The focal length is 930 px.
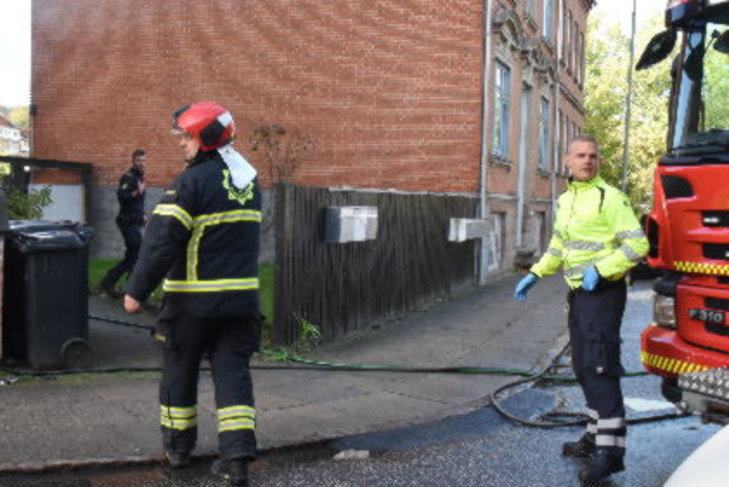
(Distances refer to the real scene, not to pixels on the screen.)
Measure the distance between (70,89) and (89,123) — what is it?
0.85 meters

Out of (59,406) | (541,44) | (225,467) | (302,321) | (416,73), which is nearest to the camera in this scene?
(225,467)

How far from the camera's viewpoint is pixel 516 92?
19239 millimetres

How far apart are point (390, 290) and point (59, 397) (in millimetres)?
5385

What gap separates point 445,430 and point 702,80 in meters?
2.59

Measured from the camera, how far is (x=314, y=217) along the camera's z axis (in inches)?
341

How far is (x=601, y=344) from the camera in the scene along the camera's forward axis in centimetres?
491

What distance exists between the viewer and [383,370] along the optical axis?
303 inches

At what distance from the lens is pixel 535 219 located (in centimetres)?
2254

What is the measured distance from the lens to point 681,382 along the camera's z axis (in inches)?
178

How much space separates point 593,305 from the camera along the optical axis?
495 cm

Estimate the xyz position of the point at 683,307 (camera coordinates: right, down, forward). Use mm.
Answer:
(1722, 350, 5160)

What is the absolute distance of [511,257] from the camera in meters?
19.4

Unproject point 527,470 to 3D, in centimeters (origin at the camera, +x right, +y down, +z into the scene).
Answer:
(86, 121, 497)

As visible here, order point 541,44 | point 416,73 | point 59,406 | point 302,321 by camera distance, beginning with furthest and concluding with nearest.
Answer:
point 541,44 > point 416,73 > point 302,321 > point 59,406

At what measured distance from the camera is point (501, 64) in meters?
17.8

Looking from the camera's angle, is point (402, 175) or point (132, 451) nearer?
point (132, 451)

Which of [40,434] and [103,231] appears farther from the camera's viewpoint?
[103,231]

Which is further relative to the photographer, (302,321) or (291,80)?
(291,80)

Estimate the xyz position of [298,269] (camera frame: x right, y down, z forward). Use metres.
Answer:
(-0.60, 0.23, 8.34)

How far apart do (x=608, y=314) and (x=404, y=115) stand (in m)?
11.1

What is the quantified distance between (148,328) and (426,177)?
779 centimetres

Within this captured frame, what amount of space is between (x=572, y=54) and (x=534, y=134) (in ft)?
33.1
